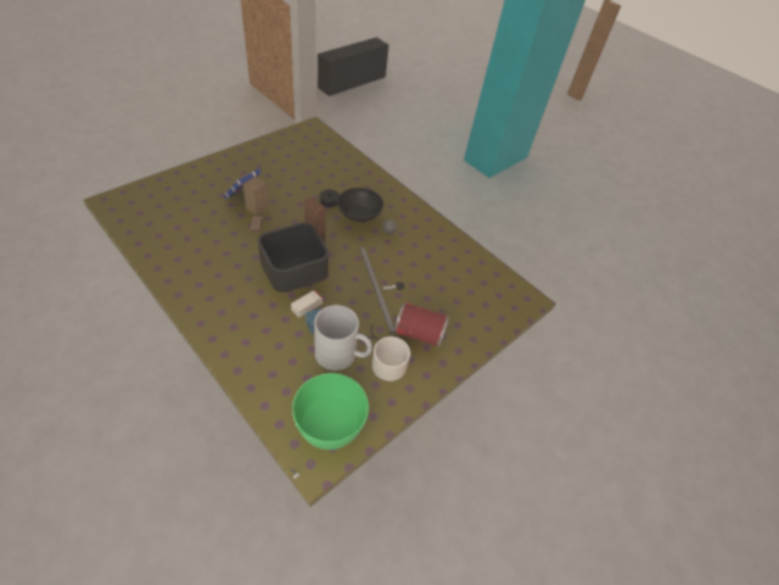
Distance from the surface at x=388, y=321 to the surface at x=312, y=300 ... 7.4 inches
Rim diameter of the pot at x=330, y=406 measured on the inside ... 5.6 inches
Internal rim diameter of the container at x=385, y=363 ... 2.9 inches
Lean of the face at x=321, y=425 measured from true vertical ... 90 deg
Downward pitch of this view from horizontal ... 50 deg
